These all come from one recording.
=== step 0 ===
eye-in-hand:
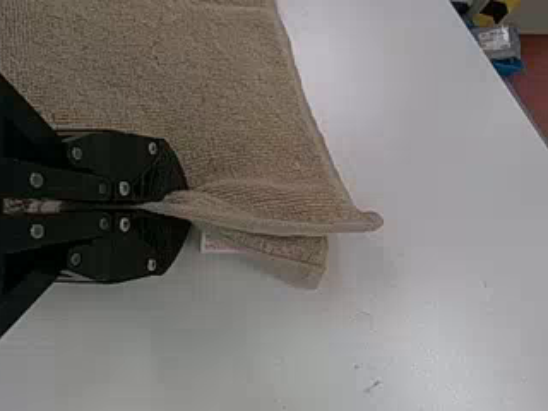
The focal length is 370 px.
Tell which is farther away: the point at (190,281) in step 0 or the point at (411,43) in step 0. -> point at (411,43) in step 0
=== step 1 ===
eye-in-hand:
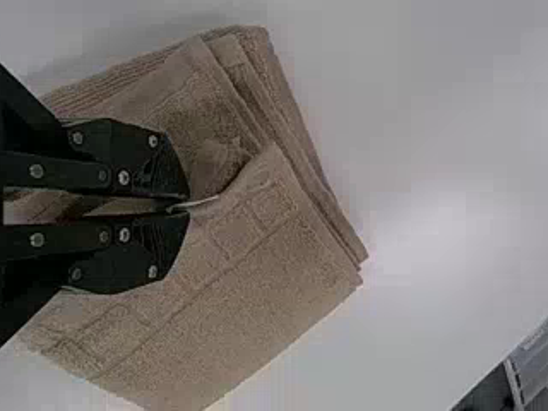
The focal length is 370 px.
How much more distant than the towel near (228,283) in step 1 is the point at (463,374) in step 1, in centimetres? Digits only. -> 14.0
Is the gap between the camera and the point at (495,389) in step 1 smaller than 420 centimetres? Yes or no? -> yes
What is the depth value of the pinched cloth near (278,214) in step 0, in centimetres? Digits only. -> 22.0
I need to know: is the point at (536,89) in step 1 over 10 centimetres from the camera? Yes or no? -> yes
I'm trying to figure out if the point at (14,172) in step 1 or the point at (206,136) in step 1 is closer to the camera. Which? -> point at (14,172) in step 1
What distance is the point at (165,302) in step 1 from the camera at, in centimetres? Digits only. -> 24.3
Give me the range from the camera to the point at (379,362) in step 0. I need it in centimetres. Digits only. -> 20.3
